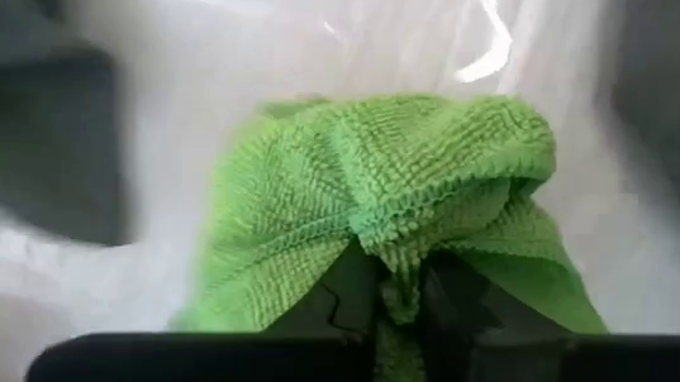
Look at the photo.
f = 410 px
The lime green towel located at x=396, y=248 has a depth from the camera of 9.0 centimetres.
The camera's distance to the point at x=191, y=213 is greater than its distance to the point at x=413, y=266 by 10.6 centimetres.
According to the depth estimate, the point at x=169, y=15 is 19.5 centimetres from the camera.
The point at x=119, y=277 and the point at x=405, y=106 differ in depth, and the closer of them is the point at x=405, y=106.
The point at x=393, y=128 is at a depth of 10.1 centimetres.
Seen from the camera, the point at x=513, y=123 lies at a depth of 9.5 centimetres.
